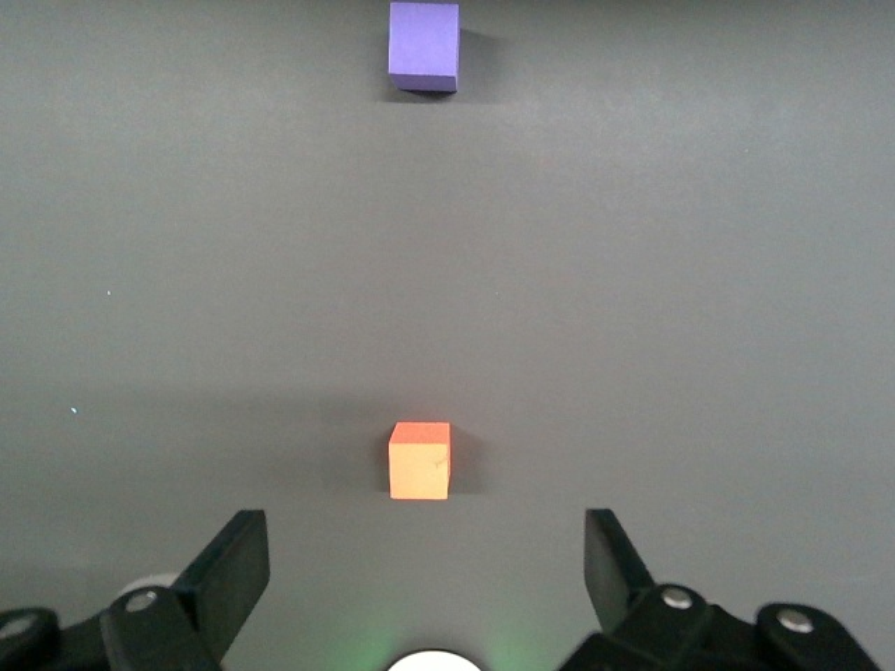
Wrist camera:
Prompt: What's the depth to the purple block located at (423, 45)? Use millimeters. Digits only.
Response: 479

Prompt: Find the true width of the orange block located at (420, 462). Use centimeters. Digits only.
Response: 6.5

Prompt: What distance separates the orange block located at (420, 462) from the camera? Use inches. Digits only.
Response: 22.0

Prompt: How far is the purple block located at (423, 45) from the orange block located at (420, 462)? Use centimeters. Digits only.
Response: 39.7

